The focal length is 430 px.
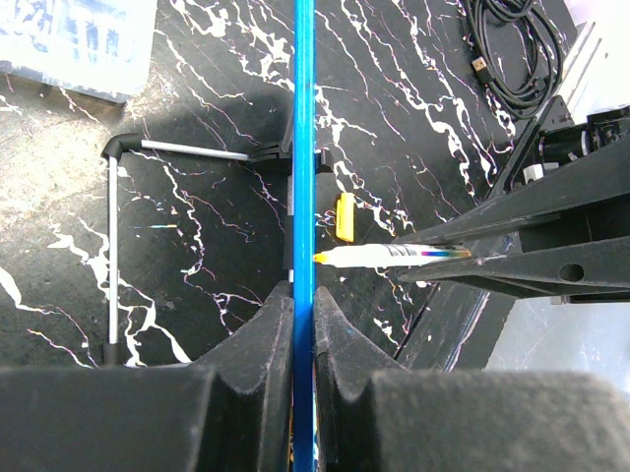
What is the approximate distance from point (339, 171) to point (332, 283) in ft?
0.33

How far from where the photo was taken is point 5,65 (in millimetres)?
235

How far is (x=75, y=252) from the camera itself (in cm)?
25.8

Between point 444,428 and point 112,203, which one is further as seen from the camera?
point 112,203

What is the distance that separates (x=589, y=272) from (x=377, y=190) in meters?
0.24

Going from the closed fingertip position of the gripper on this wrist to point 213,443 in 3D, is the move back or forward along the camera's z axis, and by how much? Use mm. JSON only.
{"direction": "back", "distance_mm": 113}

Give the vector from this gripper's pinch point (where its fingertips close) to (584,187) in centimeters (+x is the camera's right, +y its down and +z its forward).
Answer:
(11.6, -3.9, 2.7)

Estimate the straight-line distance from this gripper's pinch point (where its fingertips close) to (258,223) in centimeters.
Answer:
18.9

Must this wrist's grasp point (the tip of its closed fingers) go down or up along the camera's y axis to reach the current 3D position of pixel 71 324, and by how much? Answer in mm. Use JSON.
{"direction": "down", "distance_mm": 35}

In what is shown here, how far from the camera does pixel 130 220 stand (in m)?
0.28

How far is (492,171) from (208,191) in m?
0.36

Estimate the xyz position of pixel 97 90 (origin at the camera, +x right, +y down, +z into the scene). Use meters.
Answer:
(-0.133, -0.089, 0.257)

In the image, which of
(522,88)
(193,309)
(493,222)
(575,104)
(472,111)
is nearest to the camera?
(493,222)

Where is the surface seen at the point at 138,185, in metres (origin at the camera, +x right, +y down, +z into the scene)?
(-0.118, -0.034, 0.282)

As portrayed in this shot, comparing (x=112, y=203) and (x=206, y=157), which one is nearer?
(x=112, y=203)

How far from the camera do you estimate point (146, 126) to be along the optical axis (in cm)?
28.7

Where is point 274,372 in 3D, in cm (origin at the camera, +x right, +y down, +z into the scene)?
(-0.7, 2.4, 7.4)

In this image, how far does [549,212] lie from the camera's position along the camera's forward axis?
0.614 ft

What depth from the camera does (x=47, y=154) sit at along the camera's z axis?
253 mm

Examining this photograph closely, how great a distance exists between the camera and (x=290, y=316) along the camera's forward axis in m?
0.11

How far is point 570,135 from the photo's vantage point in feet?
1.75

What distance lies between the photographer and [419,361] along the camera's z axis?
1.402ft

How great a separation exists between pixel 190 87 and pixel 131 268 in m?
0.14

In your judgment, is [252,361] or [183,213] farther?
[183,213]

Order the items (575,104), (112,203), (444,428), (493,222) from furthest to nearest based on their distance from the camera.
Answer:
(575,104) > (112,203) > (493,222) > (444,428)

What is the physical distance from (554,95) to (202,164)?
537 mm

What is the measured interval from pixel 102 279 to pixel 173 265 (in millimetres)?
46
